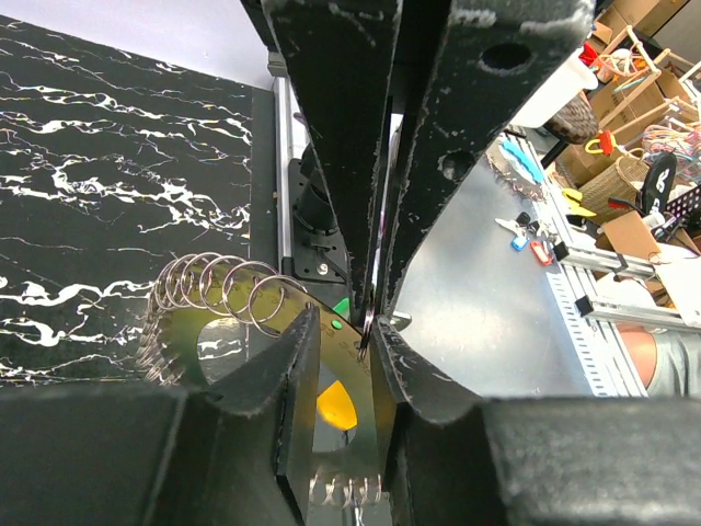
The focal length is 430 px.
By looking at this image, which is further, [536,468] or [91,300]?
[91,300]

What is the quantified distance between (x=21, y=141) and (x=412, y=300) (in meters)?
0.496

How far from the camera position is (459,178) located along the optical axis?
0.333 ft

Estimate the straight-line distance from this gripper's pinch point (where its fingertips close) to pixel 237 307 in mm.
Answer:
48

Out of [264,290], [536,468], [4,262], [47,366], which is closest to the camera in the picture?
[536,468]

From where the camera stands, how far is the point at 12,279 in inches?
15.43

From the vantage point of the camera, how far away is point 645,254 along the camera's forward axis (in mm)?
2003

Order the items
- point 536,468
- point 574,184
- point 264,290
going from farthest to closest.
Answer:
point 574,184 > point 264,290 > point 536,468

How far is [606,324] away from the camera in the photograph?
72.8 cm

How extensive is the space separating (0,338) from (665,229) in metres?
2.706

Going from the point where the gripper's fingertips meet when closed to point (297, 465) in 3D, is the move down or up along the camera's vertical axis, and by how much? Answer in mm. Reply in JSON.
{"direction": "down", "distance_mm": 23}

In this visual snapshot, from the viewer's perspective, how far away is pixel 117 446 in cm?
3.2

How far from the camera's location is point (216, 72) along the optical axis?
0.667 metres

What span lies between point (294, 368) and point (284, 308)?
0.249 feet

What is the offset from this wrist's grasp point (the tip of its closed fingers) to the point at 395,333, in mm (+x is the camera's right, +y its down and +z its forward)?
(14, -1, -33)

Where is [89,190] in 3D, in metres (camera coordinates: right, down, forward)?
(-0.293, -0.086, 0.471)

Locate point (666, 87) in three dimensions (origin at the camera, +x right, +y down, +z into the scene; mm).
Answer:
(2270, -1299, 3050)

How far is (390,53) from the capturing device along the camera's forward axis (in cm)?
7.0

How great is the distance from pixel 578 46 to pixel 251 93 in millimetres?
679

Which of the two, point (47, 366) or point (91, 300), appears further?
point (91, 300)

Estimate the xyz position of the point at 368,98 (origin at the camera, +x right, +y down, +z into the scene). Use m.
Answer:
(0.003, -0.032, 0.081)

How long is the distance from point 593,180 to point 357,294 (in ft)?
9.139

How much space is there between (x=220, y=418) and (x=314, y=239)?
50.9cm

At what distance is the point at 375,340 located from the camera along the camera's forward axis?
11.5cm

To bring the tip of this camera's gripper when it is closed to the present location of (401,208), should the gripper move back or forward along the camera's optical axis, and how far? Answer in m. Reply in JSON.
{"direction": "back", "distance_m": 0.038}

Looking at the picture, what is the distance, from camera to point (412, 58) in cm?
8.9

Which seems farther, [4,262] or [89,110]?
[89,110]
